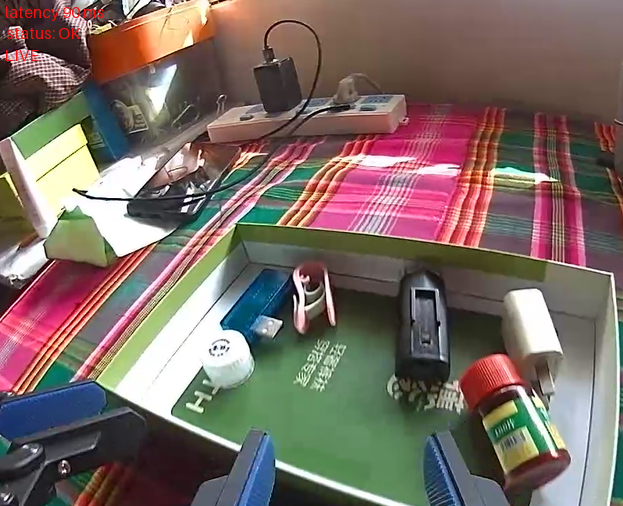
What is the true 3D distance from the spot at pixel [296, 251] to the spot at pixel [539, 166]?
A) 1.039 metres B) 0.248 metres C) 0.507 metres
B
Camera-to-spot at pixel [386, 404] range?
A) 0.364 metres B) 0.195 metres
B
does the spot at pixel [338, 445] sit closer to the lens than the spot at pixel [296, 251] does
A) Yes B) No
A
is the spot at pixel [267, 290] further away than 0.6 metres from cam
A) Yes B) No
B
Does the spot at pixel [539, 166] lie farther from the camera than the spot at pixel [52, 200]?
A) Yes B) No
B
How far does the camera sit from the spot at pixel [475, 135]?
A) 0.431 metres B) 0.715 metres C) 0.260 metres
A
